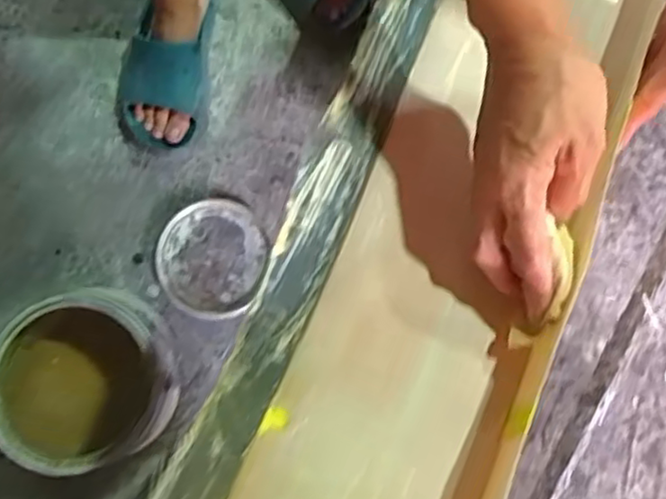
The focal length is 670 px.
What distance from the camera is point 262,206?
0.853 meters

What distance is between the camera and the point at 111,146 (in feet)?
2.765

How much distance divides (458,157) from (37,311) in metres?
0.416

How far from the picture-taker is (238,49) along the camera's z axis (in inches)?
35.69

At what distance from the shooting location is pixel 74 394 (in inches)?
28.10

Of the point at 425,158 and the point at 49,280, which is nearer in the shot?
the point at 425,158

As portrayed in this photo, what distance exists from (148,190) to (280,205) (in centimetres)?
17.0

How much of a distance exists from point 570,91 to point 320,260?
17.0 cm

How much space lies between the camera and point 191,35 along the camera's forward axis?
32.38 inches

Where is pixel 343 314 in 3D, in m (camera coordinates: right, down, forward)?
(0.006, 0.040, 0.420)

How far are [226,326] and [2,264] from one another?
285mm

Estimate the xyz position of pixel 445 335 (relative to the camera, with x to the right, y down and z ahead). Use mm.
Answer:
(67, 52, 418)

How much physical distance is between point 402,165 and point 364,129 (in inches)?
1.43

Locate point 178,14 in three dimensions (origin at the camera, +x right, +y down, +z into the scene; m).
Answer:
(-0.189, -0.288, 0.796)

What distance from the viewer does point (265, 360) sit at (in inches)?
15.57

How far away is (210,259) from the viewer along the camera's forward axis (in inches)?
32.78

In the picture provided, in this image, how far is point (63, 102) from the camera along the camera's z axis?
847 mm

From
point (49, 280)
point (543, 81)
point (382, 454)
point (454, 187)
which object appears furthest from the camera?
point (49, 280)

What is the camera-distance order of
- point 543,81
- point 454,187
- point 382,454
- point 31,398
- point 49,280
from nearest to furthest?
point 543,81 → point 382,454 → point 454,187 → point 31,398 → point 49,280

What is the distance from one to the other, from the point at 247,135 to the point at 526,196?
0.582 m

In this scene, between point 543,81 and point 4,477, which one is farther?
point 4,477

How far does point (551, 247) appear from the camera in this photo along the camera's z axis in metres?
0.381

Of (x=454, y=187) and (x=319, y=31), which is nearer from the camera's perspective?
(x=454, y=187)
